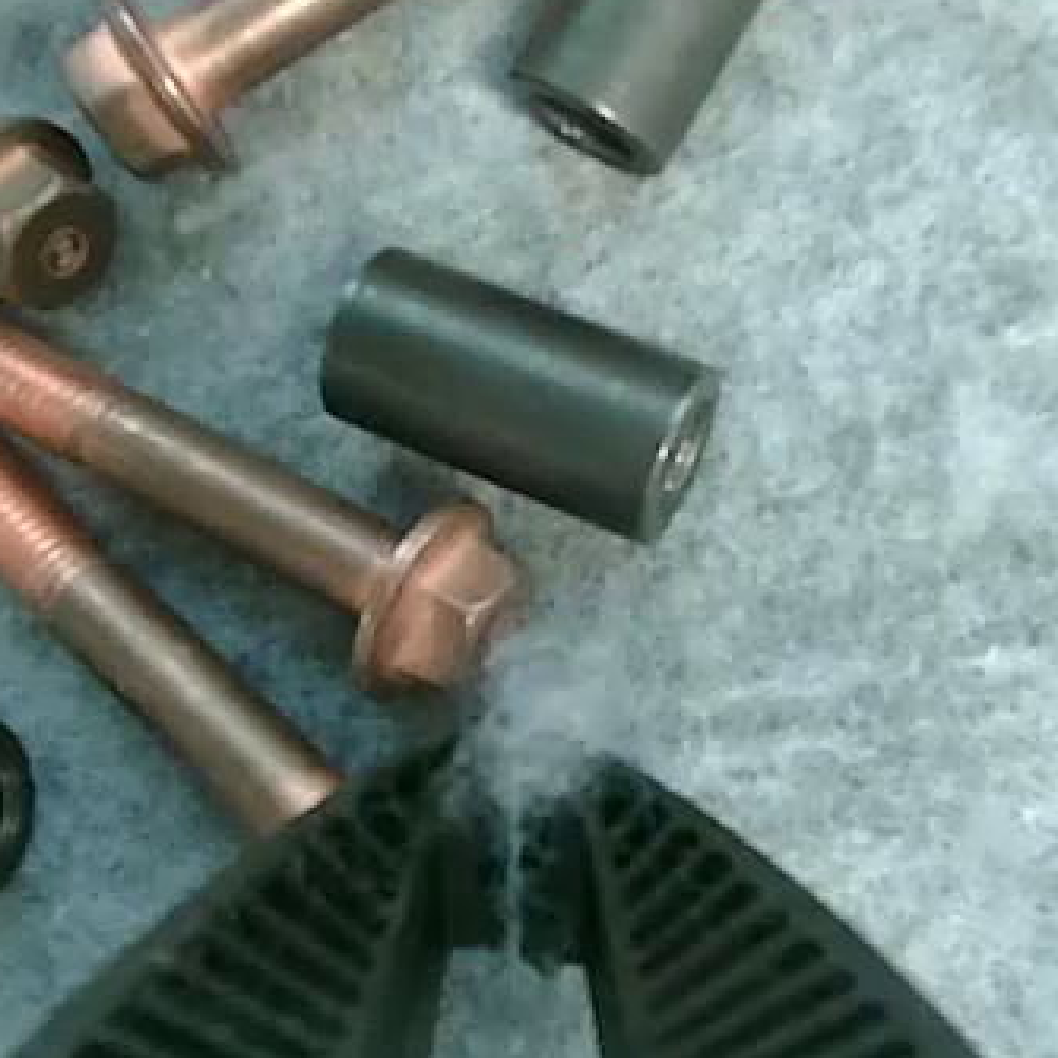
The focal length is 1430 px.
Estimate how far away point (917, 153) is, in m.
0.141
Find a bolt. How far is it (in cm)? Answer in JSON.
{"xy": [204, 467], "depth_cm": 13.7}
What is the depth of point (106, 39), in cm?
13.9
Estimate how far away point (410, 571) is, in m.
0.126
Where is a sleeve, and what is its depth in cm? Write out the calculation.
Position in the image: (521, 394)
Opposite edges: (481, 477), (549, 306)
Apparent size = √((549 − 481)² + (477 − 306)²) = 184 px
True size ≈ 1.6 cm
Distance = focal length × true size / apparent size = 1430 × 1.6 / 184 = 12.4 cm
